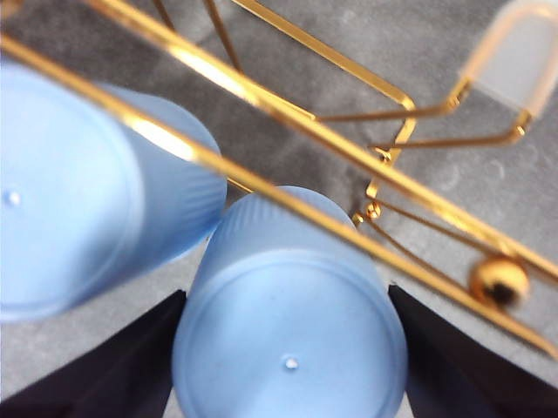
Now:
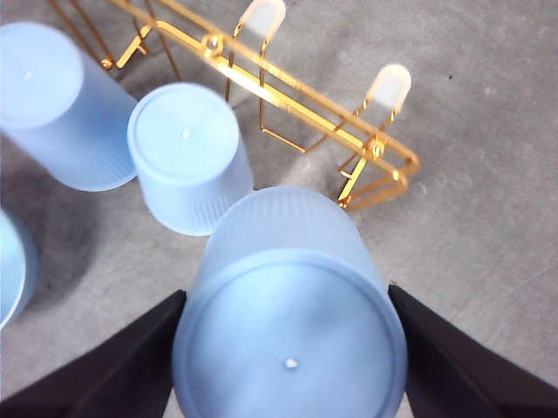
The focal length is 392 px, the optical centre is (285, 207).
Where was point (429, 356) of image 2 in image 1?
on the gripper
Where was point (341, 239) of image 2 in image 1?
moved
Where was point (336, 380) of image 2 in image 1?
moved
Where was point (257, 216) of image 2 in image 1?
moved
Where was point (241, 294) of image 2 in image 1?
moved
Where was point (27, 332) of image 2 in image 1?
out of view
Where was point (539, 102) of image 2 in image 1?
out of view
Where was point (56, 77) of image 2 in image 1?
out of view
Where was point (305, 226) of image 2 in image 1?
moved
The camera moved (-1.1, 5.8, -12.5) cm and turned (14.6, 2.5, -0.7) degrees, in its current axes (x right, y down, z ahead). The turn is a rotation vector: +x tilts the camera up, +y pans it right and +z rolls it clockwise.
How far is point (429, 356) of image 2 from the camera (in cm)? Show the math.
In image 1: it moves with the camera, so can't triangulate
Depth ≈ 9.0 cm
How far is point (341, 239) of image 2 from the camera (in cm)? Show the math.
In image 1: it moved, so can't triangulate
Depth ≈ 10.7 cm
